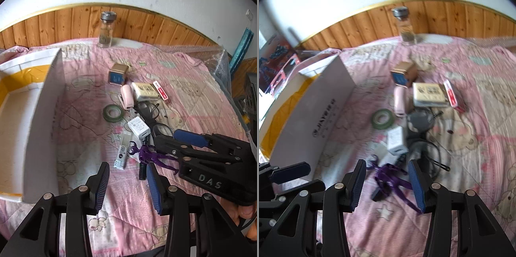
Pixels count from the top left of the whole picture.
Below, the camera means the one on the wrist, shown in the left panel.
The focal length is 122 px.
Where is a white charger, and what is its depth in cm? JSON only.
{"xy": [138, 127], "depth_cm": 25.0}
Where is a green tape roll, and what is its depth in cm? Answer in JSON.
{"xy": [113, 113], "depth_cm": 28.3}
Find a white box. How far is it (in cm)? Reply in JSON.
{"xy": [46, 110], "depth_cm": 15.9}
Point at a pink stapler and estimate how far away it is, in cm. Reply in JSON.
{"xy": [127, 96], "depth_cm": 27.8}
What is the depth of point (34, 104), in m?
0.25
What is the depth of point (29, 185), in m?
0.09
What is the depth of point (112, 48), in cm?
46.4
